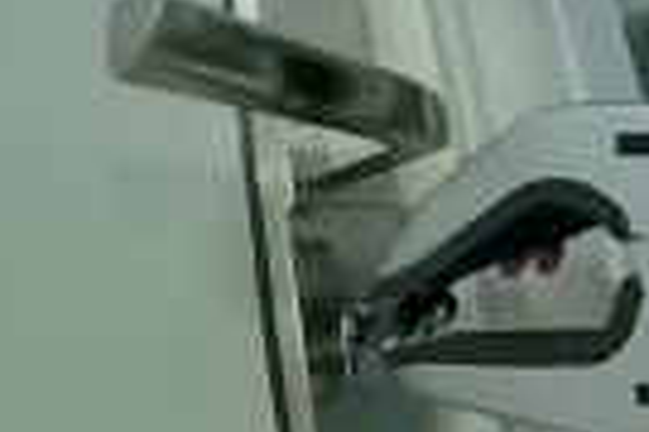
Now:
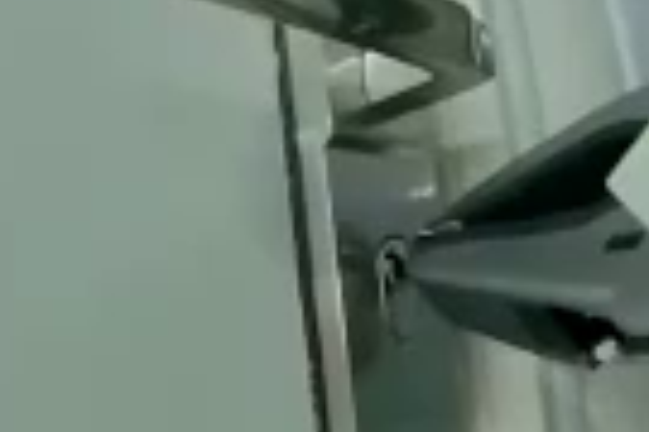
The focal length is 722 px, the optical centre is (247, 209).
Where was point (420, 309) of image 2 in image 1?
[382, 368]
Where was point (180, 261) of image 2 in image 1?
[150, 321]
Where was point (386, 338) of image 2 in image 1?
[349, 394]
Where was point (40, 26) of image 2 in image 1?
[14, 104]
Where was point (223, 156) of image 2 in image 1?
[189, 218]
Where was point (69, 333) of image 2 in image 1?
[48, 394]
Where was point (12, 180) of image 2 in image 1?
out of view
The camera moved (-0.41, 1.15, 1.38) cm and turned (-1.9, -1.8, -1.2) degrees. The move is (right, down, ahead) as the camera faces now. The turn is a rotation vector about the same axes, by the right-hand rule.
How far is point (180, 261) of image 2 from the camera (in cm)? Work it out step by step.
Match in image 1: (150, 321)
Lens distortion: small
Without the rotation = (150, 321) rotated by (1.9, 1.8, 1.2) degrees = (171, 294)
Parallax in y = 294 − 261 = 33 px
Pixels from centre = 294 − 209 = 85 px
Depth = (focal length × move down − pixels from centre × move ahead) ÷ parallax = (722 × 1.15 − 85 × 1.38) ÷ 33 = (830.3 − 117.3) ÷ 33 = 713 ÷ 33 = 21.6 cm
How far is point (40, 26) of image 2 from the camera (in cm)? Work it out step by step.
Match in image 1: (14, 104)
Lens distortion: too large to triangulate
Depth by eye ≈ 19.5 cm
